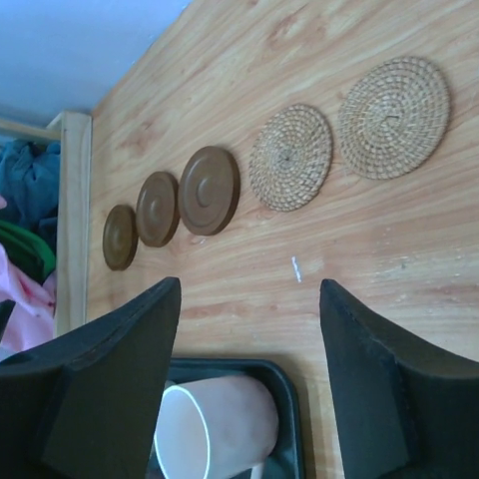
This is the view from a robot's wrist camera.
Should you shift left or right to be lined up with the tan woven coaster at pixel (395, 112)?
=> Right
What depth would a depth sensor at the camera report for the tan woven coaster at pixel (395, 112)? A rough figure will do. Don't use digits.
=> Thirty-one centimetres
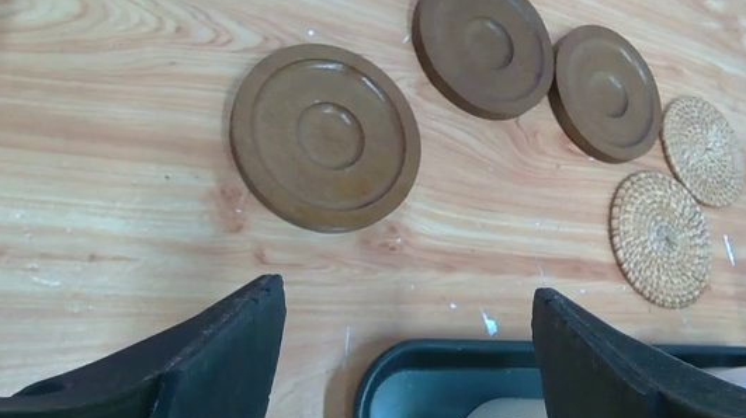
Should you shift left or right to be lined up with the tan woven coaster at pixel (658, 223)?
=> Right
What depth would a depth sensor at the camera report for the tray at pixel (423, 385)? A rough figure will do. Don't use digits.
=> Thirty-one centimetres
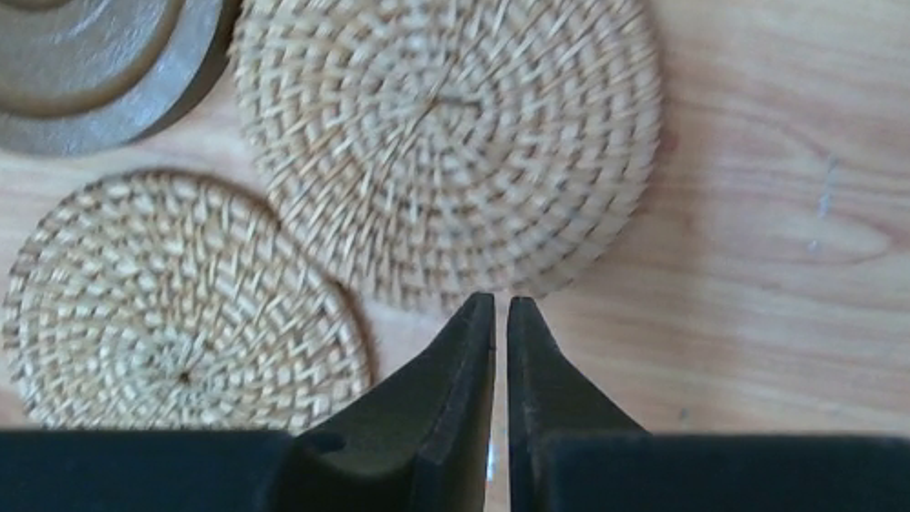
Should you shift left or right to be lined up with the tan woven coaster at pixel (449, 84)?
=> Left
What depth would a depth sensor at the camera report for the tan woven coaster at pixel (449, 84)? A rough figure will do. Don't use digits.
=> Sixteen centimetres
